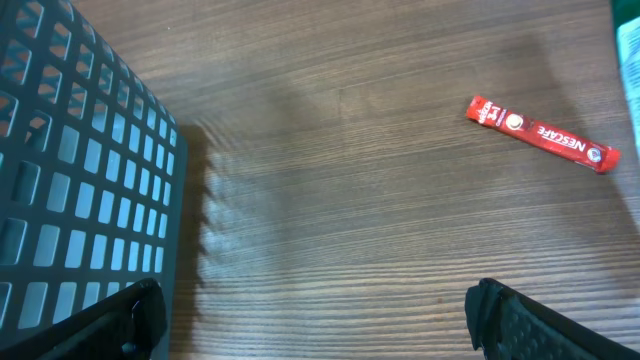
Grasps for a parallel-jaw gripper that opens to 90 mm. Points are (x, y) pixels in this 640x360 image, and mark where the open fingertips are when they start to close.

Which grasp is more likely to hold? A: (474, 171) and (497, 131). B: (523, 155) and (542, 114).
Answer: B

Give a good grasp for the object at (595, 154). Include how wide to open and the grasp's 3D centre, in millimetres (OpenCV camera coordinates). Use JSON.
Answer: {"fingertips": [[526, 153], [543, 118]], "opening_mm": 48, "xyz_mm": [238, -50, 357]}

